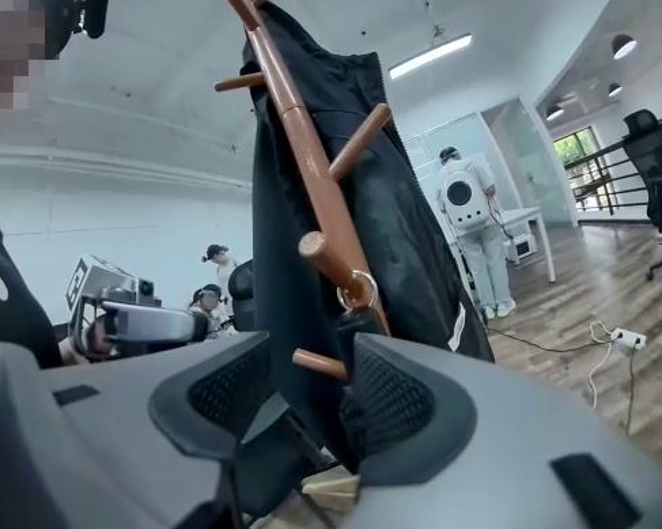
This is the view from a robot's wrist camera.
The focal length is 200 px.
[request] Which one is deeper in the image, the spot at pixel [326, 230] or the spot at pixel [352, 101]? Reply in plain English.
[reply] the spot at pixel [352, 101]
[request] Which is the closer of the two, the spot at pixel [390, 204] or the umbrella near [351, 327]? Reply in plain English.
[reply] The umbrella near [351, 327], by the look of it.
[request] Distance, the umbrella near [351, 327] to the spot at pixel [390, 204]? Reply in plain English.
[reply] My estimate is 5.0 inches.
